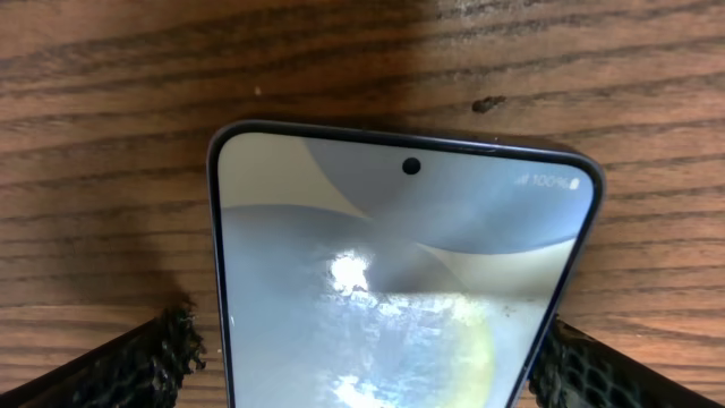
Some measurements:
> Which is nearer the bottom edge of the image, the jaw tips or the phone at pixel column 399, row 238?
the jaw tips
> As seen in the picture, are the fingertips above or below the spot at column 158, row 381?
above
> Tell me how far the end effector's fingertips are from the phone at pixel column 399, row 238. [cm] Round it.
3 centimetres
